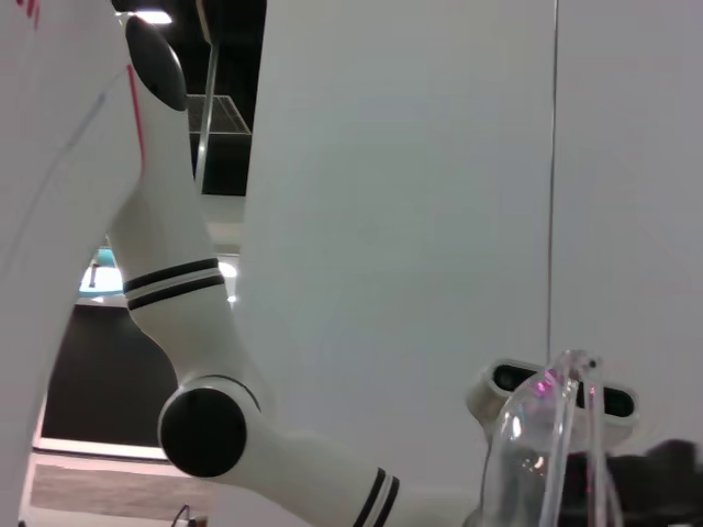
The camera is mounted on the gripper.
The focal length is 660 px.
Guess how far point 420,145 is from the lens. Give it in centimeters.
83.5 cm

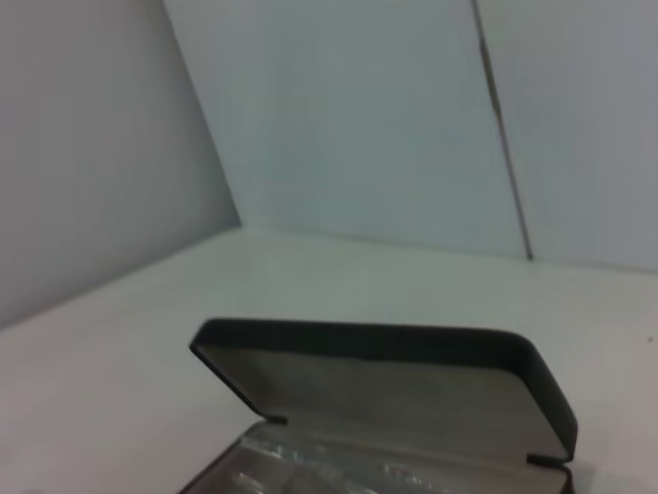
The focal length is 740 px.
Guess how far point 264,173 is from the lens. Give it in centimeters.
74.2 cm

